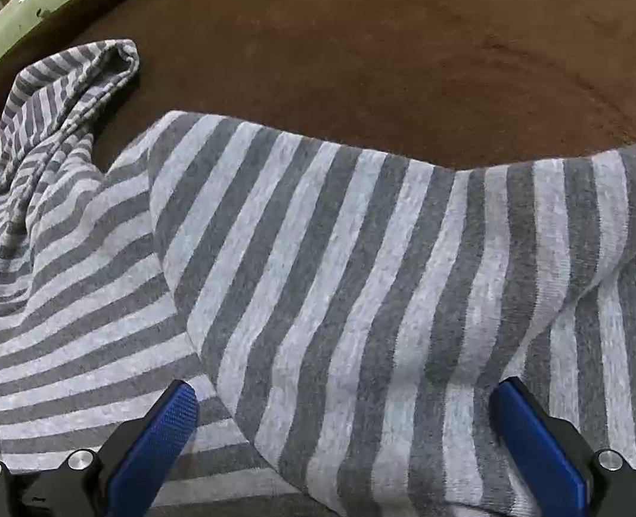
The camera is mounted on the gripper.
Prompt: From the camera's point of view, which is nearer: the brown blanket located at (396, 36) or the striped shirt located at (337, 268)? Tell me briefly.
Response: The striped shirt is the nearer one.

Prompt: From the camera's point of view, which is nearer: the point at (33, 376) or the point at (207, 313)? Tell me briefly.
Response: The point at (207, 313) is the nearer one.

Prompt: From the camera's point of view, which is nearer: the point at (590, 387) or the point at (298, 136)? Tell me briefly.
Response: The point at (590, 387) is the nearer one.

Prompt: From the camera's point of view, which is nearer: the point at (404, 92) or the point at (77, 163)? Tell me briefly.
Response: The point at (404, 92) is the nearer one.

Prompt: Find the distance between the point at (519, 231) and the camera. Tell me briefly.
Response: Looks like 95 mm.

